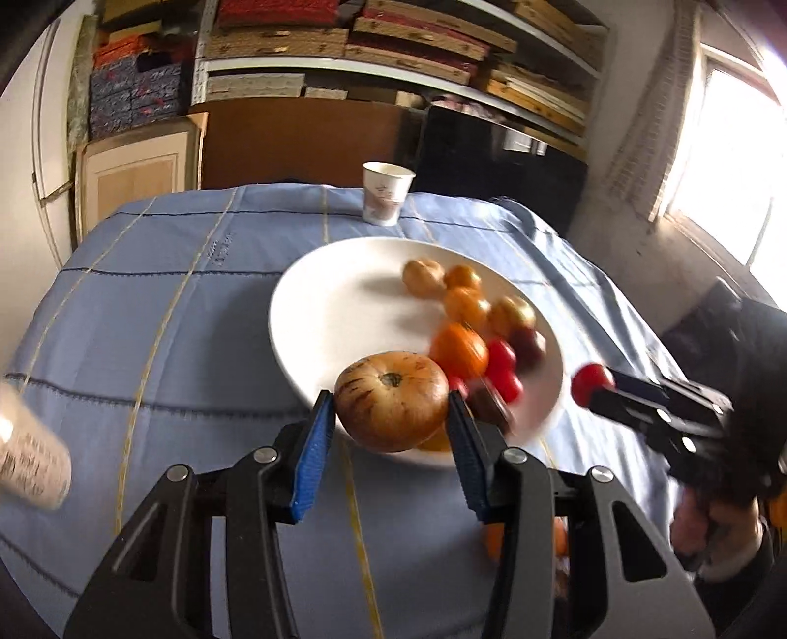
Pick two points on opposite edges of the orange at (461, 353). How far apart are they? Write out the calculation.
Actual size ≈ 4.6 cm
Edges: (438, 331), (482, 374)
Size in the image = √((482 − 438)² + (374 − 331)²) = 62 px
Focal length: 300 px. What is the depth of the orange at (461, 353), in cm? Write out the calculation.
Depth = focal length × actual size / size in the image = 300 × 4.6 / 62 = 22.3 cm
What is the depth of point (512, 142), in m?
1.089
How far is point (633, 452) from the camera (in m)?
0.214
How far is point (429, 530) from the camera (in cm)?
15.3
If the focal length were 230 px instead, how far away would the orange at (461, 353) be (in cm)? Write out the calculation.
Depth = focal length × actual size / size in the image = 230 × 4.6 / 62 = 17.1 cm
